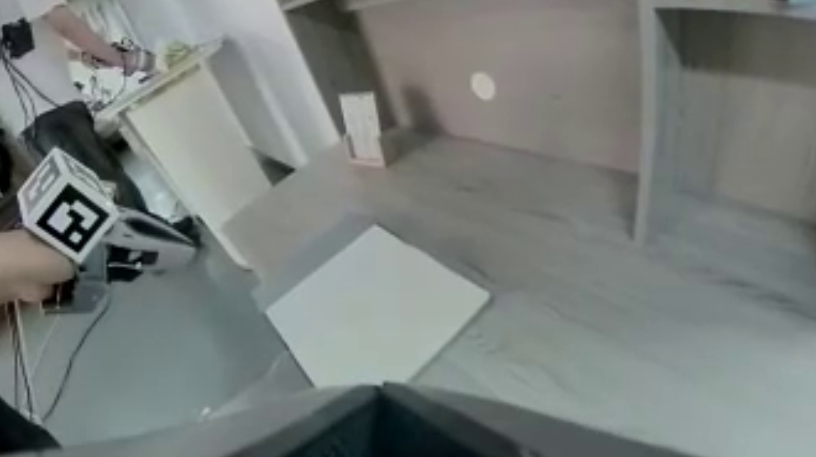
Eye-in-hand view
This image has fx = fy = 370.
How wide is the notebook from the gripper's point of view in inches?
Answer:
8.5 inches
